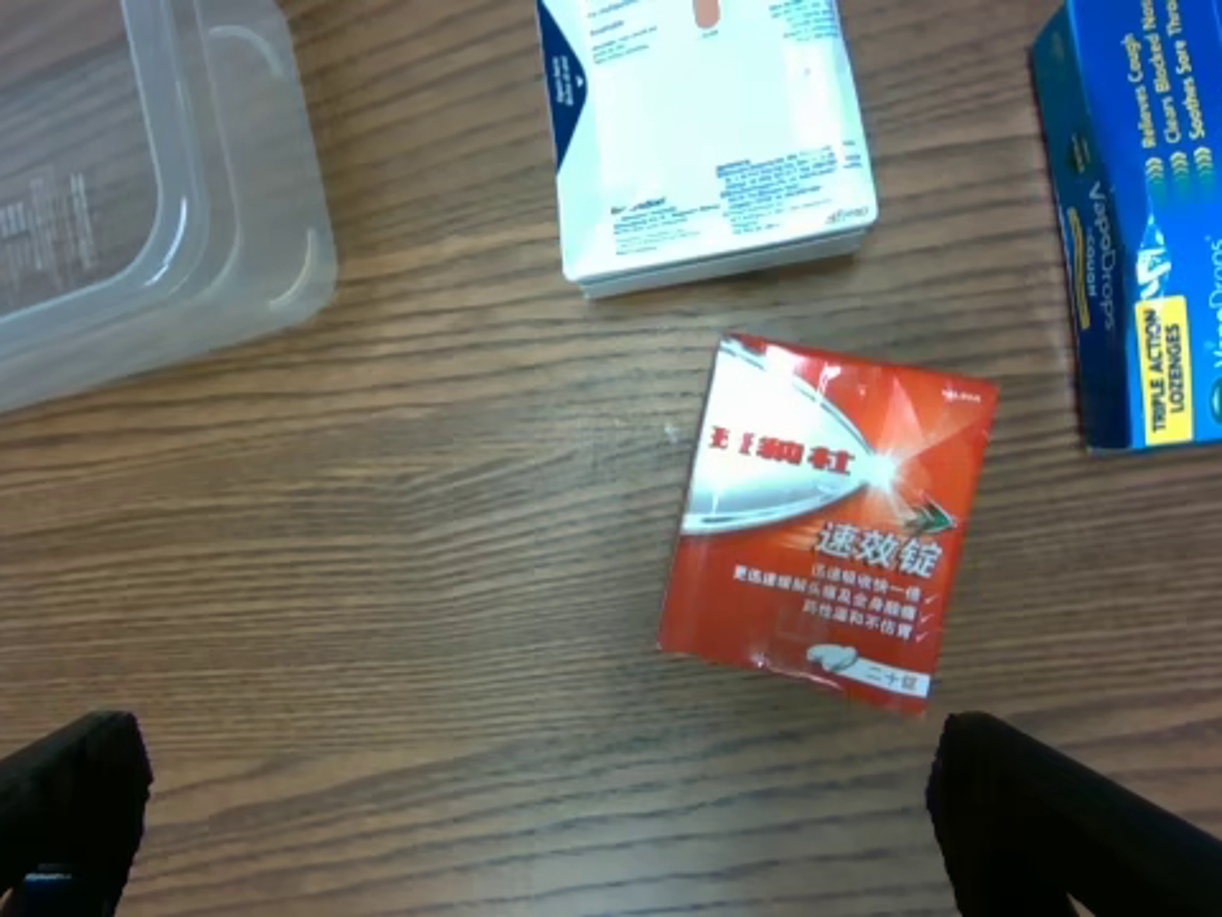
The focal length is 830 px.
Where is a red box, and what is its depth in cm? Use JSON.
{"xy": [828, 520], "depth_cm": 21.0}
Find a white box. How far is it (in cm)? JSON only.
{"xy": [709, 128], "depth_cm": 21.0}
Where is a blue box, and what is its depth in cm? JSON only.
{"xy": [1213, 217], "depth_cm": 18.8}
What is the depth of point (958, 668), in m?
0.234
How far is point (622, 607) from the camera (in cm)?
25.6
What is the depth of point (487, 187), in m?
0.263
